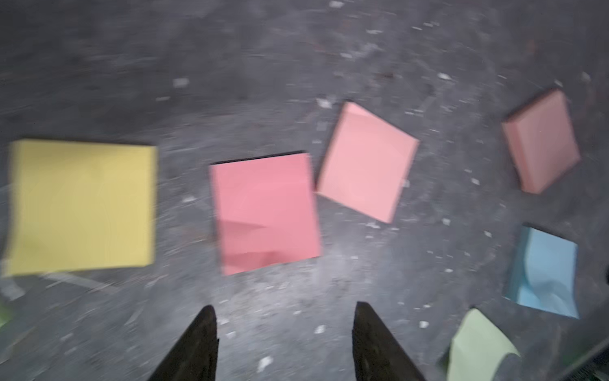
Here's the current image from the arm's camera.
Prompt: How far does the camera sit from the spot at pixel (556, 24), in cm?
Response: 30.7cm

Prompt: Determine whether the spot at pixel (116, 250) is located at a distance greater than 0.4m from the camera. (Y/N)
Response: N

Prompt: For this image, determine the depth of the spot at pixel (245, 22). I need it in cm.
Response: 19.0cm

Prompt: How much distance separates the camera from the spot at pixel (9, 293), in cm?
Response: 16.2cm

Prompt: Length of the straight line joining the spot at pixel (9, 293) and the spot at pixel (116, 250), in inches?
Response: 2.5in

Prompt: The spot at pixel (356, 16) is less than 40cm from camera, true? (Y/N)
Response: Y

